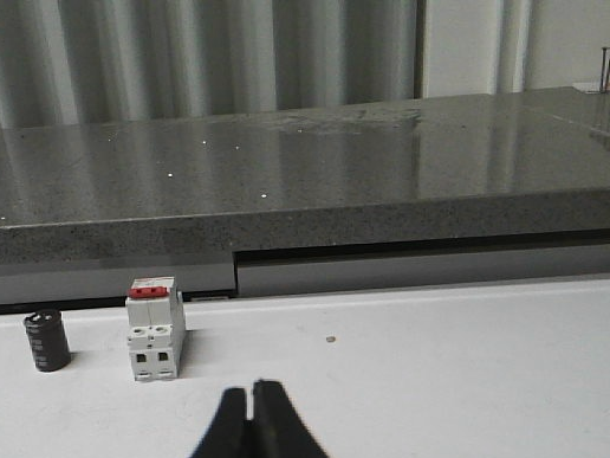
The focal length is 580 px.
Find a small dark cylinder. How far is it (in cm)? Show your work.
Position in the image: (44, 326)
Edge pixels: (40, 312), (56, 370)
Apparent size = √((56 - 40)² + (370 - 312)²) = 60 px
True size ≈ 5.2 cm
Distance = focal length · true size / apparent size = 580 · 5.2 / 60 = 50.3 cm
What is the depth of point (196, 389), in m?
0.458
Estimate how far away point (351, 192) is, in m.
0.573
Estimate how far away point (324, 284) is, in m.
0.597
